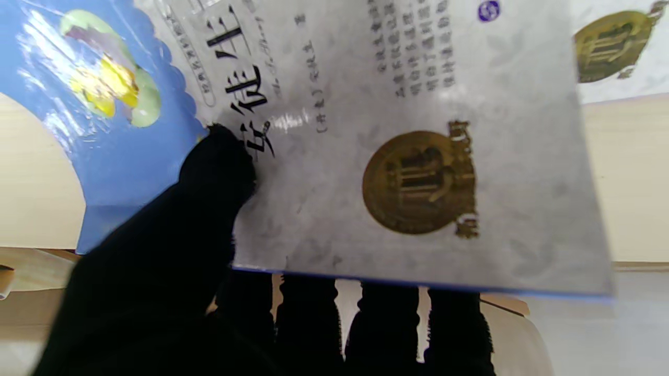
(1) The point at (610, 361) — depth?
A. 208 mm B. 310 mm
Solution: B
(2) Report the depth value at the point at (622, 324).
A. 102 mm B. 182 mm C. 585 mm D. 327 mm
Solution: D
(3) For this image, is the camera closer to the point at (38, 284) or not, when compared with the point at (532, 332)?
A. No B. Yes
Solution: A
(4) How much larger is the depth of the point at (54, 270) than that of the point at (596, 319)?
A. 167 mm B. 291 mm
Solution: A
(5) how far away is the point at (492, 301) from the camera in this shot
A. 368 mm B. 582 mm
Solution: A
